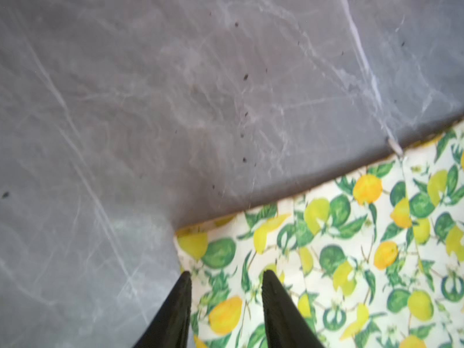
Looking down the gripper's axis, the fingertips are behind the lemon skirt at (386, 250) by 0.048 m.
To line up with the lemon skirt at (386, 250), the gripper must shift right.
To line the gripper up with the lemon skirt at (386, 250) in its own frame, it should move 0.124 m right and 0.034 m down.
